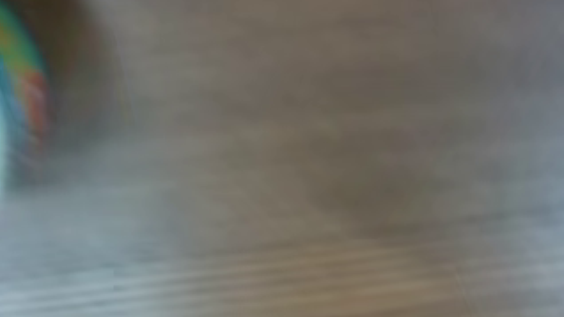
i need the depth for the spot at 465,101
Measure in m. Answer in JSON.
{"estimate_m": 0.172}

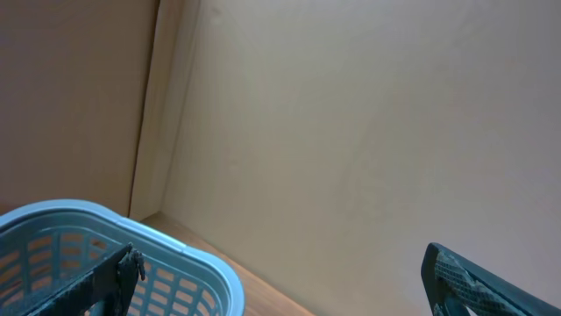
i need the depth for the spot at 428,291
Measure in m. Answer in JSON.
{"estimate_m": 0.092}

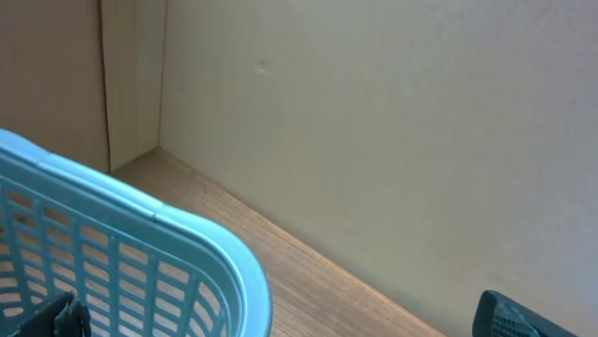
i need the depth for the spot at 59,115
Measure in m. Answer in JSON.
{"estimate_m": 0.534}

